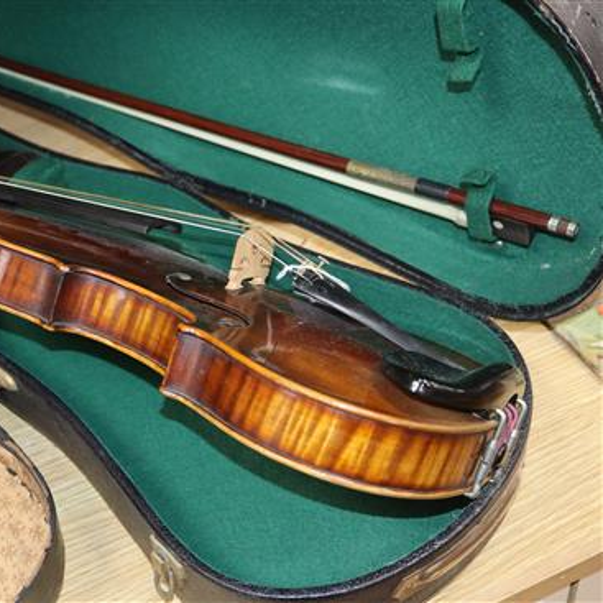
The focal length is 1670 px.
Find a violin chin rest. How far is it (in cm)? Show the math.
Location: (449, 382)
Endpoints: (383, 368), (510, 395)
Apparent span = √((510 − 383)² + (395 − 368)²) = 130 px
Real span ≈ 7.3 cm
Depth = focal length × real span / apparent span = 1670 × 7.3 / 130 = 93.8 cm
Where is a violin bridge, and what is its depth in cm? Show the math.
Location: (250, 258)
Endpoints: (237, 289), (263, 230)
Apparent span = √((263 − 237)² + (289 − 230)²) = 64 px
Real span ≈ 4.2 cm
Depth = focal length × real span / apparent span = 1670 × 4.2 / 64 = 109.6 cm
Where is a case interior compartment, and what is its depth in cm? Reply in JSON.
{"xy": [109, 383], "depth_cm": 118.6}
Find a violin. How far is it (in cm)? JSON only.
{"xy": [206, 327], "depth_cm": 99.4}
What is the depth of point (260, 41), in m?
1.187
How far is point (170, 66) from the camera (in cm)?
125.1
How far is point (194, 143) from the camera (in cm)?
126.0
